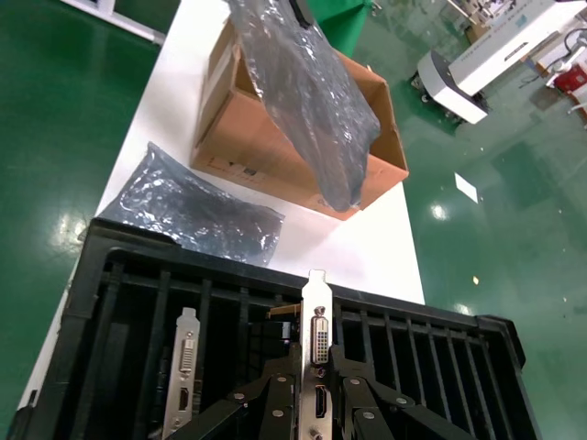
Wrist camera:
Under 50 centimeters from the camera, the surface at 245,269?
Yes.
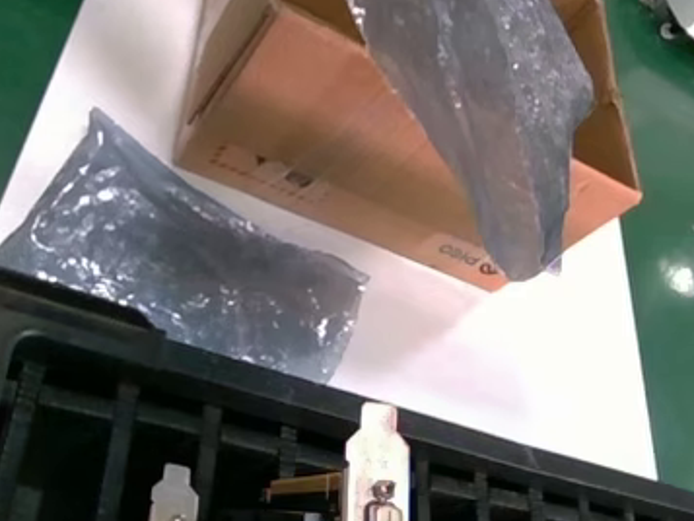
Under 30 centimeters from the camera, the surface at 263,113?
No.
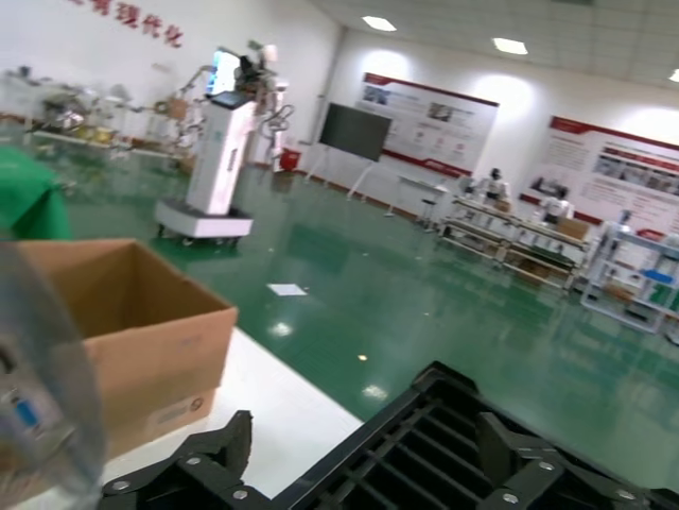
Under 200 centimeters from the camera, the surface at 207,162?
No.
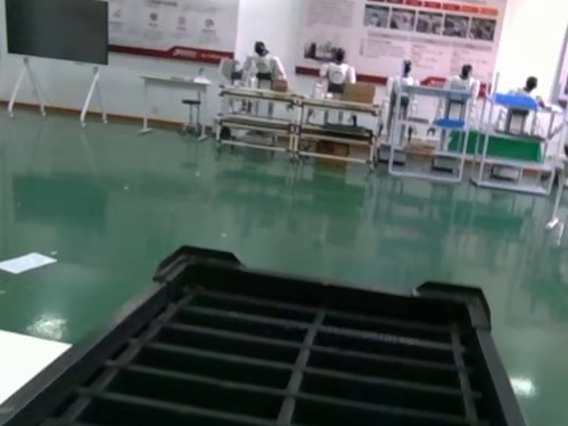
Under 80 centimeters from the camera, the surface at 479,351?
Yes.
